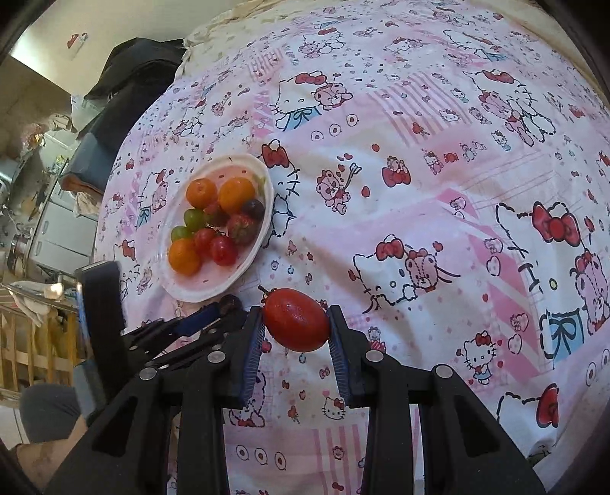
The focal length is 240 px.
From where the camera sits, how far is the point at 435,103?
171 mm

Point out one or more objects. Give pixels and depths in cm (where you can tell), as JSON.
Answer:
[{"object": "pink patterned cloth", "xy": [418, 191], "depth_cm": 17.9}, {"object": "red cherry tomato", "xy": [297, 318], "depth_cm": 10.3}, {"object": "wooden rack", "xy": [23, 343]}, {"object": "plate", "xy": [243, 266], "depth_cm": 22.1}]

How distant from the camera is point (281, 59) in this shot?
1.105 ft

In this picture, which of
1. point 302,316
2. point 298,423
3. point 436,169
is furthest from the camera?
point 436,169

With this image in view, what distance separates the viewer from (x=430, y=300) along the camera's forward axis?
0.452 feet

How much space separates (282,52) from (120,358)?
1.749 ft

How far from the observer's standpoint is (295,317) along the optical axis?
0.338 ft

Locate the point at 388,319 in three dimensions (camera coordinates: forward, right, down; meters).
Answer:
(0.152, 0.066, 0.047)

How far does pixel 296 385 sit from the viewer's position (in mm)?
167

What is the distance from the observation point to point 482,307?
114mm

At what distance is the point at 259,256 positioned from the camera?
0.236m

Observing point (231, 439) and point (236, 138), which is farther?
point (236, 138)

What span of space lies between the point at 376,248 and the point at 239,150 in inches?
9.20

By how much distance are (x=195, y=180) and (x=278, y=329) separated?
262 mm

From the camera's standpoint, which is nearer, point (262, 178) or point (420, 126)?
point (420, 126)

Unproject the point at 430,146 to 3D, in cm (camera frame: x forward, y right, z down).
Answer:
(17.3, 12.4, -9.7)

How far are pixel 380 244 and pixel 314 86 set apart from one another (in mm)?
252

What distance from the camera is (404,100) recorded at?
0.190 m
